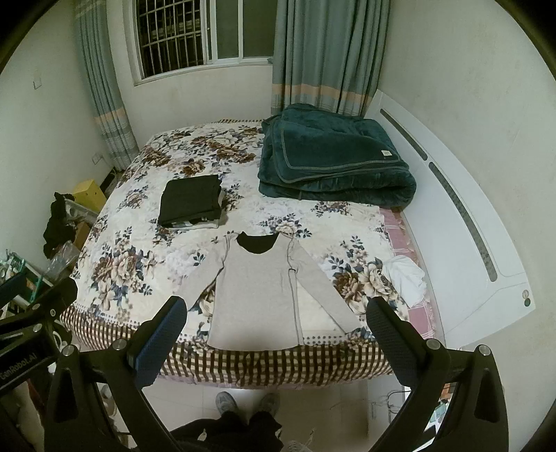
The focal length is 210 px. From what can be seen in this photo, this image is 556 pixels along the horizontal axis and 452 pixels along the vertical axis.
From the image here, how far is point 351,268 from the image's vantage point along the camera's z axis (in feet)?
1.155

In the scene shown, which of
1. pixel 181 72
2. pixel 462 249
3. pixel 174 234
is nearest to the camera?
pixel 462 249

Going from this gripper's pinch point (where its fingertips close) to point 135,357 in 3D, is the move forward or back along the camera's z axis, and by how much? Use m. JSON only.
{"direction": "back", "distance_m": 0.077}

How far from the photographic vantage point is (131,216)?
414mm

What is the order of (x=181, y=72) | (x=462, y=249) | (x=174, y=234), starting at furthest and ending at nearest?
(x=181, y=72) > (x=174, y=234) > (x=462, y=249)

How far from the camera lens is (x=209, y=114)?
116.5 centimetres

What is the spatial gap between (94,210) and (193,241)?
1.456 m

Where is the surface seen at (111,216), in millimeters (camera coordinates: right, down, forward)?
(-410, -49, 414)

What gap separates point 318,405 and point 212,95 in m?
1.686

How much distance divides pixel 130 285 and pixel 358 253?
421 millimetres

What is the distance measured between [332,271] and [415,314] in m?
0.174

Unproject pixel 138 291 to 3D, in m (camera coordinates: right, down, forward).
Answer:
(-0.243, 0.098, 0.311)

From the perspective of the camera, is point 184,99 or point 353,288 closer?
point 353,288

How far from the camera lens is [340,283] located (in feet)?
1.091

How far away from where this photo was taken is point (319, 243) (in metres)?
0.382

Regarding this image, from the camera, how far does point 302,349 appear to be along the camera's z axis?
26.2 centimetres

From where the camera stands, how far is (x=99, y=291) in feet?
0.982

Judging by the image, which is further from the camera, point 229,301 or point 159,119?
point 159,119

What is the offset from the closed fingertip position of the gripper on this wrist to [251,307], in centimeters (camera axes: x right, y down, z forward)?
(-3.9, 6.8, 17.2)

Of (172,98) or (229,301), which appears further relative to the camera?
(172,98)

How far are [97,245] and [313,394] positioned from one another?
2.885ft

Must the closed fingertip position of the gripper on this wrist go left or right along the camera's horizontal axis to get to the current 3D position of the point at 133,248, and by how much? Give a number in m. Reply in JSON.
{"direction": "left", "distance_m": 0.291}

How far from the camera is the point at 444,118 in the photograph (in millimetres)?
333

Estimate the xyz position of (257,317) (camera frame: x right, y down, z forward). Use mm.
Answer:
(-28, 117, 293)

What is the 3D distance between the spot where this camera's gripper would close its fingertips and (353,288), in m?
0.240

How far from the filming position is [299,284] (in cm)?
32.7

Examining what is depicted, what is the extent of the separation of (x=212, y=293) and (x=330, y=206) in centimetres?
29.0
